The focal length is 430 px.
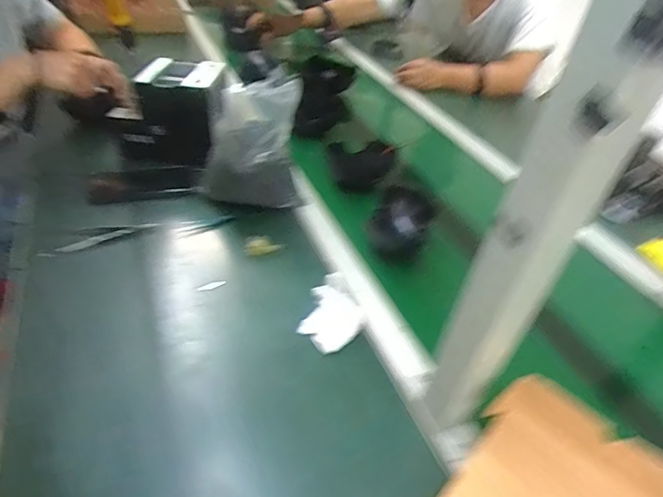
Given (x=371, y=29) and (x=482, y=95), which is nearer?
(x=482, y=95)

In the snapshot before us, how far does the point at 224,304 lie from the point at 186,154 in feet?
1.091

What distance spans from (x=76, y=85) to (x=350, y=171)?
53.5cm

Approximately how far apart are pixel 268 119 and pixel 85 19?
1058 millimetres

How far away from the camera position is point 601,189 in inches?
10.78

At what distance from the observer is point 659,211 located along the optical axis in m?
0.800

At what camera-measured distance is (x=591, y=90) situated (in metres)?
0.227

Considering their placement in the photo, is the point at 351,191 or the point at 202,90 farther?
the point at 351,191

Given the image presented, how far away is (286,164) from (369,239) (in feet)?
0.573

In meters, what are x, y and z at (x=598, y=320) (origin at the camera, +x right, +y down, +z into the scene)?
(0.471, 0.127, 0.766)

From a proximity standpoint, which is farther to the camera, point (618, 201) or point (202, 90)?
point (618, 201)

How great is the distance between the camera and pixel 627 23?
20.7 centimetres

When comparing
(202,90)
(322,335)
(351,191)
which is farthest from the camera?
(351,191)

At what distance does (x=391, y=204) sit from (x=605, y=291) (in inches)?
16.41

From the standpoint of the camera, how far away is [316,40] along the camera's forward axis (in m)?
1.467

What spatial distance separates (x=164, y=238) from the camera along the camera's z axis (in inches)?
25.43

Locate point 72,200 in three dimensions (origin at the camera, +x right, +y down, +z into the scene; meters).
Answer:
(-0.490, -0.090, 0.822)

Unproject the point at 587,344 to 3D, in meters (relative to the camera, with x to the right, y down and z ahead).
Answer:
(0.460, 0.172, 0.782)

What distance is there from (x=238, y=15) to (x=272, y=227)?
95.8 centimetres

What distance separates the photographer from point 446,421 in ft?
1.425

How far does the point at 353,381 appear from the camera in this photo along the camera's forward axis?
0.489 meters

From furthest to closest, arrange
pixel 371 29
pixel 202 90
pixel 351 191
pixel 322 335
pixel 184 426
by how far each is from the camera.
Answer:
1. pixel 371 29
2. pixel 351 191
3. pixel 202 90
4. pixel 322 335
5. pixel 184 426

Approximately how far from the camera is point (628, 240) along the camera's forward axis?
0.810m
